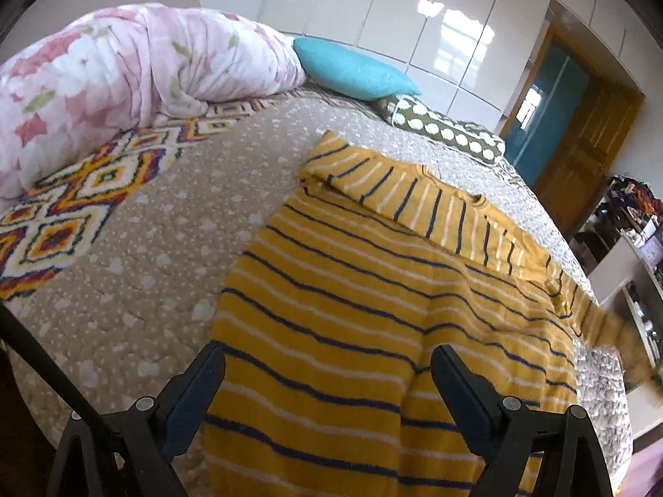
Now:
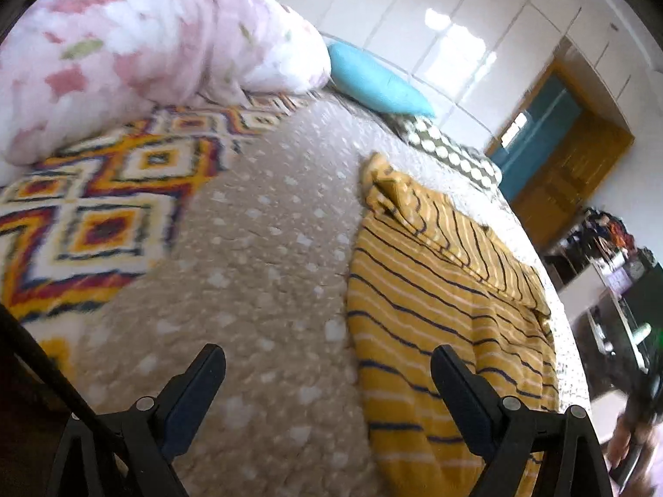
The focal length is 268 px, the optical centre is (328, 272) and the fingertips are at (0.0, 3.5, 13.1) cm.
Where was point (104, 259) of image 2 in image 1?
[49, 259]
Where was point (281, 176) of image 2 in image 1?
[209, 170]
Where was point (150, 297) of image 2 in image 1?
[63, 283]
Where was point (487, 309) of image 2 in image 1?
[453, 285]
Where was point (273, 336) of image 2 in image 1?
[138, 313]
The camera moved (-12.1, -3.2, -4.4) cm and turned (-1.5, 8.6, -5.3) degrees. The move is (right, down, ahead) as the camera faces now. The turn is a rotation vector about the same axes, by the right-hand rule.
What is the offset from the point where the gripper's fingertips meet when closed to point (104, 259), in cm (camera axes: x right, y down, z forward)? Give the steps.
In image 1: (49, 259)
Lens distortion: too large to triangulate
Estimated depth ≈ 15.0 cm
Right of the camera ≈ -17.0 cm
Down from the camera ≈ -1.0 cm
From the fingertips = (right, down, depth) - fingertips = (-17.0, -1.0, 15.0) - (0.0, 3.5, 13.1) = (-17.0, -4.5, 1.9) cm
Between the fingers? no
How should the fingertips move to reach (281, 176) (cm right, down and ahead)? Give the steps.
In image 1: (209, 170)
Lens distortion: too large to triangulate
Estimated depth ≈ 31.0 cm
Right of the camera ≈ -5.8 cm
Down from the camera ≈ -11.9 cm
From the fingertips = (right, down, depth) - fingertips = (-5.8, -11.9, 31.0) - (0.0, 3.5, 13.1) = (-5.8, -15.4, 17.9) cm
Between the fingers? no
